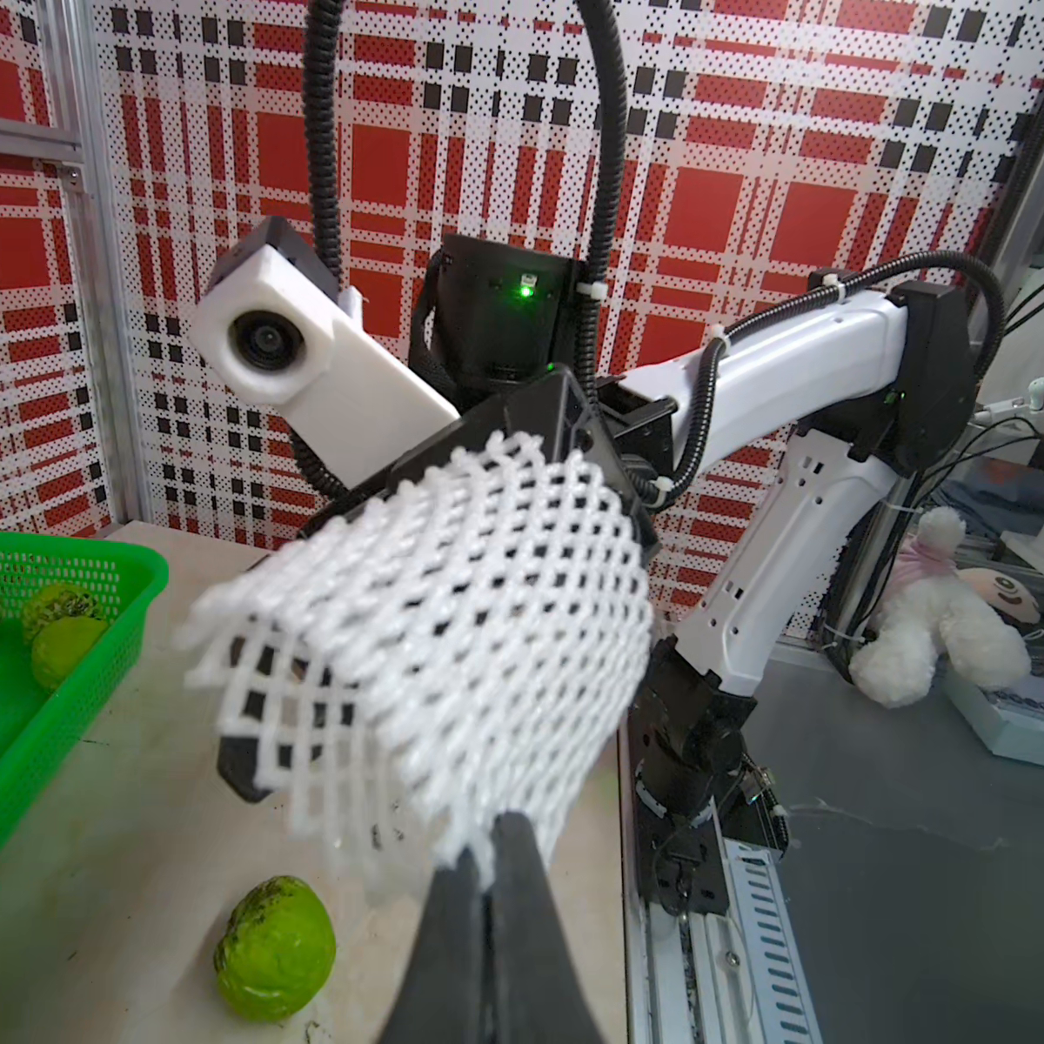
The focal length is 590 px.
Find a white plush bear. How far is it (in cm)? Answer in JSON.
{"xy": [936, 618], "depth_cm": 71.9}
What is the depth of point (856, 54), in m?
0.560
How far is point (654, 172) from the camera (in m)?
0.624
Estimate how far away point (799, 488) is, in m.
0.432
